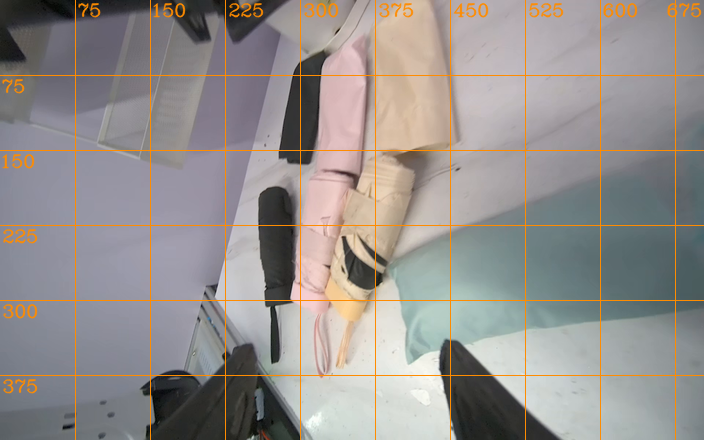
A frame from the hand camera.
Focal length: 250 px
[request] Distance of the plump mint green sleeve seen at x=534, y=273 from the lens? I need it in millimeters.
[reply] 178
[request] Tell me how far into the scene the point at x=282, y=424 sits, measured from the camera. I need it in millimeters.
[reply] 326
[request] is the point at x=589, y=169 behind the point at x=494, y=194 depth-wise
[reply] No
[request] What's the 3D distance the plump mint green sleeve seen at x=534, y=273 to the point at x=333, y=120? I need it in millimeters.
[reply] 265
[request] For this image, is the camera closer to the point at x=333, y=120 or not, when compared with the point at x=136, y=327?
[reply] Yes
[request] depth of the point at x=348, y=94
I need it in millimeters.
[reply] 326
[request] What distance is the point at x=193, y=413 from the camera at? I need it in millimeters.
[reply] 63
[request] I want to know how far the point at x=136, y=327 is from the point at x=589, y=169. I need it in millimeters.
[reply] 763
